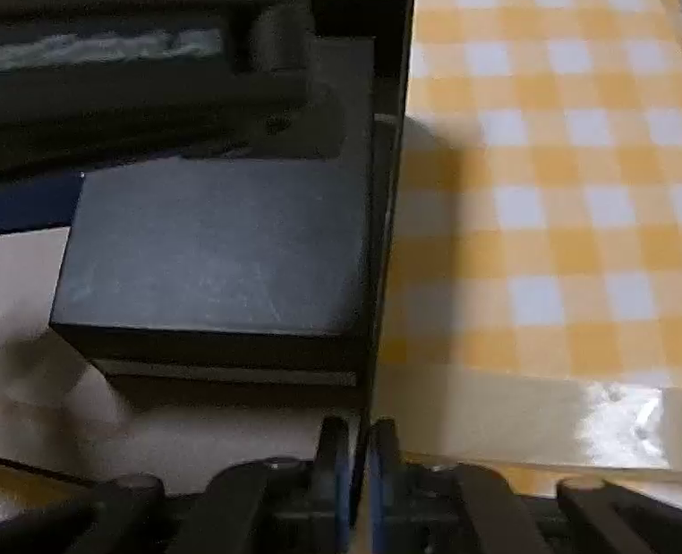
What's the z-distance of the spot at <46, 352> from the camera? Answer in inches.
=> 9.3 in
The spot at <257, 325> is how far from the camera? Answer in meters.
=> 0.181 m
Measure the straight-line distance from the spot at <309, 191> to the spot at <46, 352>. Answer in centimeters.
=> 12.4 cm
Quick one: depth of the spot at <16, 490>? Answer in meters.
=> 0.214 m
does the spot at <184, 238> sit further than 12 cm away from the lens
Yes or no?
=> Yes
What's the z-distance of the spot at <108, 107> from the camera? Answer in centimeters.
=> 9.4 cm
